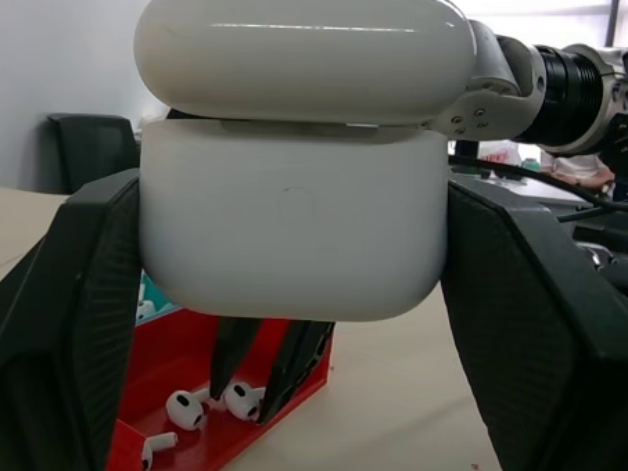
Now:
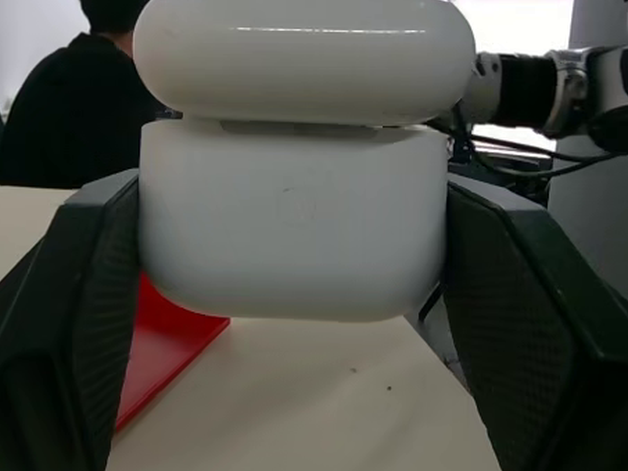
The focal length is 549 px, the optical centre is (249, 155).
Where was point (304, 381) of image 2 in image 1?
[403, 466]
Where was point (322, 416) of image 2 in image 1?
out of view
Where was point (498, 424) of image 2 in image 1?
on the gripper
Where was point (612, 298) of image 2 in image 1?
on the gripper
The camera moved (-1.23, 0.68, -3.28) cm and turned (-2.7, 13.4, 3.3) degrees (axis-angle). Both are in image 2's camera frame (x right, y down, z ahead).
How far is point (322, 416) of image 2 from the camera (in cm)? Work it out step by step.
In image 1: out of view, so can't triangulate
Depth by eye ~ 29.7 cm
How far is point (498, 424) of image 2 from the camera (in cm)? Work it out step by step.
In image 1: it moves with the camera, so can't triangulate
Depth by eye ~ 7.2 cm
